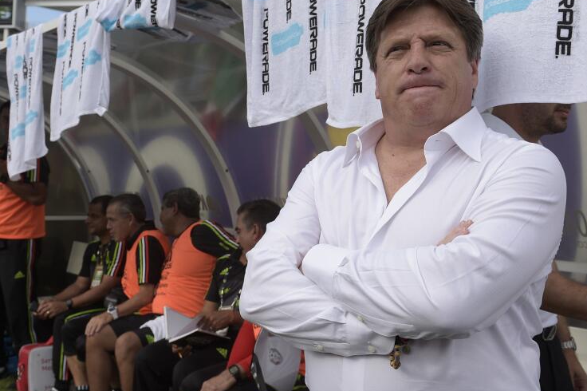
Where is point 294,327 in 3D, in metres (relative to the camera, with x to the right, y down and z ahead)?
(0.00, 0.33, 1.71)

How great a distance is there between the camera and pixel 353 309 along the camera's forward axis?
160 centimetres

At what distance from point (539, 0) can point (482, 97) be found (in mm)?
318

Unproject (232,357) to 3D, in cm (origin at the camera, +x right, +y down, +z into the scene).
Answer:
(-33, 87, 368)

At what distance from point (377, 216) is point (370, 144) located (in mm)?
279

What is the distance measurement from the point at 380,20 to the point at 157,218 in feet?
16.8

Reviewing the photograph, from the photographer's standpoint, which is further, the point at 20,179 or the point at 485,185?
the point at 20,179

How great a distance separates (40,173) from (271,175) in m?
2.32

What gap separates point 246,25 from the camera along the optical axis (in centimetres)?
312

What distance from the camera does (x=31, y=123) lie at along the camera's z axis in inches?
185

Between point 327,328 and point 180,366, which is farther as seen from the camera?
point 180,366

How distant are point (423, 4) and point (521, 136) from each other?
0.78 metres

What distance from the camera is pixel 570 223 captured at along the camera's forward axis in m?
3.33

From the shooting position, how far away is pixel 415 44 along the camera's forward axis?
5.71 ft

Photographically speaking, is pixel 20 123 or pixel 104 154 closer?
pixel 20 123

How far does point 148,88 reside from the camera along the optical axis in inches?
220

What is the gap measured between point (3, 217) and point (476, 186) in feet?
17.7

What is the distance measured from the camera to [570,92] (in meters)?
1.87

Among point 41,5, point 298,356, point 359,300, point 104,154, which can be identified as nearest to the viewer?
point 359,300

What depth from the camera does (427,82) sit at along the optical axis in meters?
1.72

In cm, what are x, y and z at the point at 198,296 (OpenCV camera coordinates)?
(-65, 69, 467)

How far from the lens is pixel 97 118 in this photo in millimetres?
7043

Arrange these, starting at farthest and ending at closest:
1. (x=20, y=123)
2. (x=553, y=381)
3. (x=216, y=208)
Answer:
1. (x=216, y=208)
2. (x=20, y=123)
3. (x=553, y=381)
